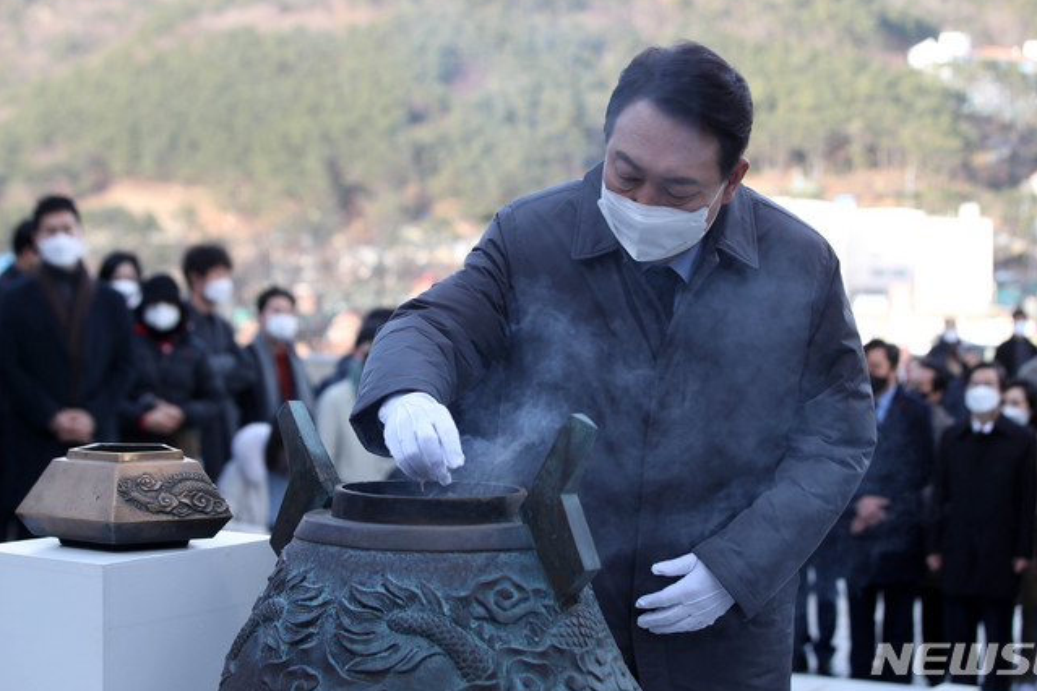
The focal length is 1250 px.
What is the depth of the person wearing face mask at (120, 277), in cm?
691.8
